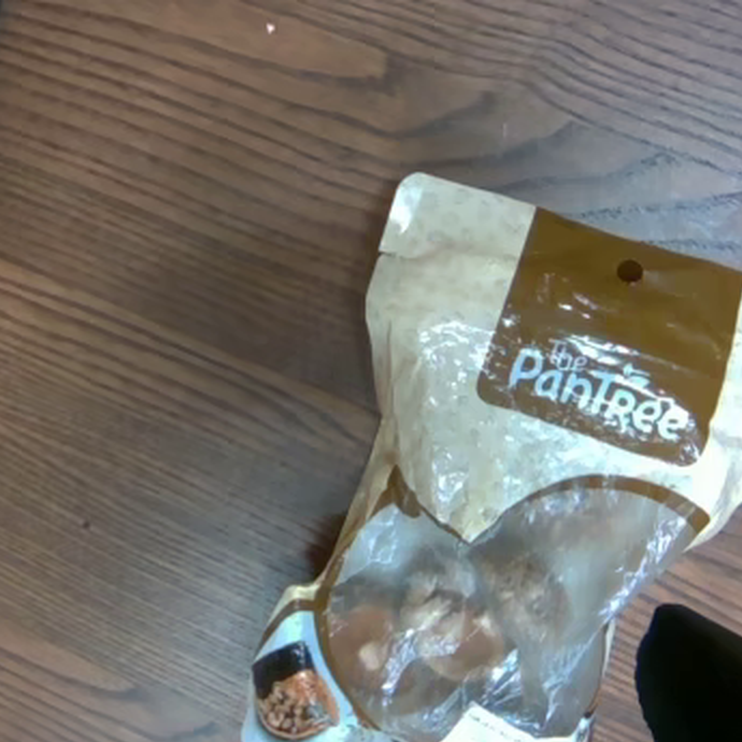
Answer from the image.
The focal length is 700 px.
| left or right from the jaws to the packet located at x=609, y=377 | right |
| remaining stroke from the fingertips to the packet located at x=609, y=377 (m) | 0.121 |
